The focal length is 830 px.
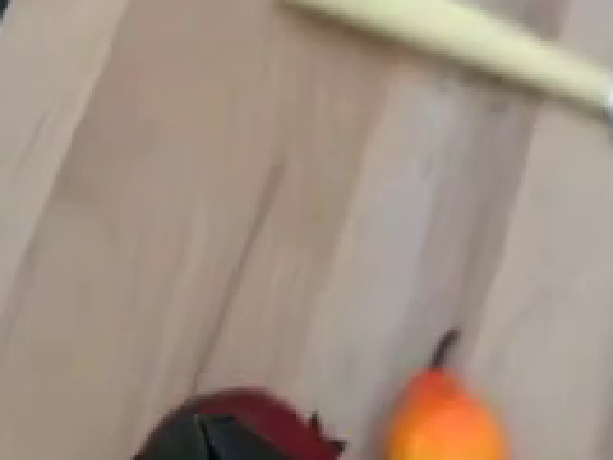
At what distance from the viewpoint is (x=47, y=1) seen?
29.4 centimetres

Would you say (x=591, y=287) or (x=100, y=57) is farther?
(x=100, y=57)

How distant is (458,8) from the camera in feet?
0.91

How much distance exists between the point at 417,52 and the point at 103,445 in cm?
16.0

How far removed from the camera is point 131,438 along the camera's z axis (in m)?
0.24

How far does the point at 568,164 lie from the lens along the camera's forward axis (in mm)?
274

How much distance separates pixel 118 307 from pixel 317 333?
0.201 feet

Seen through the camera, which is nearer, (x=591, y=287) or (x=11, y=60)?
(x=591, y=287)

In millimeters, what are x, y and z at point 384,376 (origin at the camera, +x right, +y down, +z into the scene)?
(22, 43, 249)

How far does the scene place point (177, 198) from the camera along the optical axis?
0.877 ft

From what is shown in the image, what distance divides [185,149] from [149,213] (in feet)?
0.08

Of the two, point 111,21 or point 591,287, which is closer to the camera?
point 591,287

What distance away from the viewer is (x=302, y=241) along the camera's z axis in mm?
263

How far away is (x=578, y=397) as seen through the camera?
0.817 ft

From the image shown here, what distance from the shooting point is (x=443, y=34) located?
10.94 inches

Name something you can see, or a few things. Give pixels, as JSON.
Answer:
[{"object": "ball", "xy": [266, 428]}]

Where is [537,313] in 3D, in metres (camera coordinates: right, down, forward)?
(0.064, 0.024, 0.257)

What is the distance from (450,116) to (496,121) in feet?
0.04
